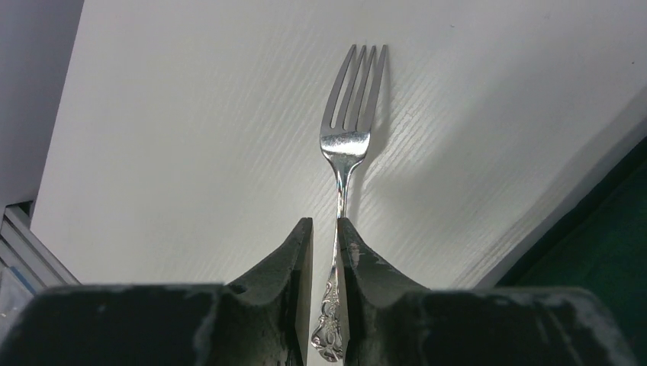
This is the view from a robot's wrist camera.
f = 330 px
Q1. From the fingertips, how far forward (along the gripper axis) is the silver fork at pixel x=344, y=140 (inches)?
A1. It's 1.8 inches.

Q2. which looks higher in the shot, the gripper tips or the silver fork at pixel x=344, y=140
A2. The silver fork at pixel x=344, y=140 is higher in the shot.

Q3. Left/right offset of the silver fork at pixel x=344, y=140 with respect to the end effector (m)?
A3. About 0.010 metres to the right, I think.

